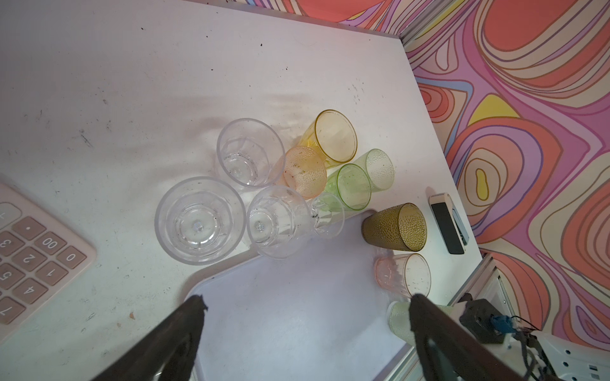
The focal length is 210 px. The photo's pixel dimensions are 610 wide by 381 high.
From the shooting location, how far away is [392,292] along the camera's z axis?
0.44 metres

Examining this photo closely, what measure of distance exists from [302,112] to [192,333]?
1.287ft

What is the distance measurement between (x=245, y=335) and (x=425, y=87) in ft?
2.73

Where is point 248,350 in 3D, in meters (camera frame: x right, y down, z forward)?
(-0.078, 0.206, 0.286)

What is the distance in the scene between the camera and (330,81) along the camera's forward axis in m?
0.48

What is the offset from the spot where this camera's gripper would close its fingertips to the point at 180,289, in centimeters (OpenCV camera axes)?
(-15.7, 6.8, 17.2)

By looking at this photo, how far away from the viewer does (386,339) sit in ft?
1.33

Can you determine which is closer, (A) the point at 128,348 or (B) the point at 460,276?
(A) the point at 128,348

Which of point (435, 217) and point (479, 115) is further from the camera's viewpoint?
point (479, 115)

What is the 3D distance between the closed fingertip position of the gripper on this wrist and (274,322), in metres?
0.26

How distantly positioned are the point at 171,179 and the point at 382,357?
17.86 inches

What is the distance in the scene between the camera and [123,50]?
29.0cm

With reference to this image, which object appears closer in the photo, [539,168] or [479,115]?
[539,168]

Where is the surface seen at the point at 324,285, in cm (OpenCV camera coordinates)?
(3.0, 15.7, 36.3)

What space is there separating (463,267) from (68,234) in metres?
0.79

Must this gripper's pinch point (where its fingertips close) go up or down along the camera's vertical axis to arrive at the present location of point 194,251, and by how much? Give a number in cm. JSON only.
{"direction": "down", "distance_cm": 2.5}

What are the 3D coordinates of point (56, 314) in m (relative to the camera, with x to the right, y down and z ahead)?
(-0.249, 0.118, 0.212)

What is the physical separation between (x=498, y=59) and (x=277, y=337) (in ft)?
2.64

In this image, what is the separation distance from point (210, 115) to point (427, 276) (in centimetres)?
45.0

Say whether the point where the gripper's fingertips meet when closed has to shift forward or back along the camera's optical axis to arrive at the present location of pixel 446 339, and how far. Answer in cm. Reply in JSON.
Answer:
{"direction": "back", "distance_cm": 2.3}

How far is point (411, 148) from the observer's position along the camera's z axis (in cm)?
58.8

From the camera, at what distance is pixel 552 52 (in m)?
0.49

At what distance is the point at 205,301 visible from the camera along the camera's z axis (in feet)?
0.90

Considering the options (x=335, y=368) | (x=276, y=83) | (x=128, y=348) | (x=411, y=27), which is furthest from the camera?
(x=411, y=27)

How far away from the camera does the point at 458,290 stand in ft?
1.83

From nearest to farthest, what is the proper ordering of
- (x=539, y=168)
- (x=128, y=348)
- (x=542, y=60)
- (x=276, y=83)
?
(x=128, y=348) → (x=276, y=83) → (x=542, y=60) → (x=539, y=168)

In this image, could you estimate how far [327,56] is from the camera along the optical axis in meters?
0.50
